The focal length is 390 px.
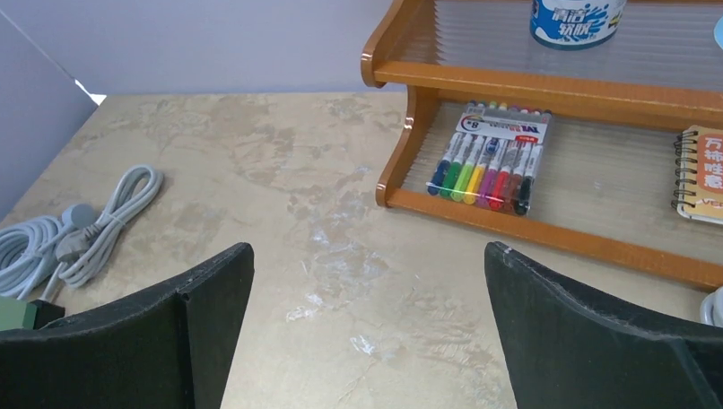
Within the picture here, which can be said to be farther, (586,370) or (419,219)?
(419,219)

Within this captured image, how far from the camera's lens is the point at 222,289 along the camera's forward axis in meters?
0.120

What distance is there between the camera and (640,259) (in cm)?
32.0

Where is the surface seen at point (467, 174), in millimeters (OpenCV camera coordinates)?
(109, -31, 398)

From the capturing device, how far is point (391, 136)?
503 millimetres

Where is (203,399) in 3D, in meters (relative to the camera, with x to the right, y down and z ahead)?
(-0.043, 0.053, 0.106)

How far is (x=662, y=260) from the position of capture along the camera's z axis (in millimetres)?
314

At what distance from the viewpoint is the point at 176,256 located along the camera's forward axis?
0.481 meters

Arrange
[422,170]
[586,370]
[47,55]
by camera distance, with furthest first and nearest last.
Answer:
[47,55]
[422,170]
[586,370]

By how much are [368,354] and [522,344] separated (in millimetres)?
268

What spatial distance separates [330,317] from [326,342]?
0.93 inches

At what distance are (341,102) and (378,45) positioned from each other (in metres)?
0.243

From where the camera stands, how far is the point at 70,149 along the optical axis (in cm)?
67.5

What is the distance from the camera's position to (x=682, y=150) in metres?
0.363

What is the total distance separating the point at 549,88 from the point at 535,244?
0.527 ft

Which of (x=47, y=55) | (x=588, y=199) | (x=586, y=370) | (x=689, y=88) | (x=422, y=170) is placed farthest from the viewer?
(x=47, y=55)

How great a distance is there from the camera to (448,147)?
42.7 cm

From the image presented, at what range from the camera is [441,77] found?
307mm

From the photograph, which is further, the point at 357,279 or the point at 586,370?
the point at 357,279

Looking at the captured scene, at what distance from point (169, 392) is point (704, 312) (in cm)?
37.1

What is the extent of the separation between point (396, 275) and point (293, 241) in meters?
0.129

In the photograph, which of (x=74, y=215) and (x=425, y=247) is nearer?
(x=425, y=247)

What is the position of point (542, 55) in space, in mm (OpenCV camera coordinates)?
(141, -116, 298)
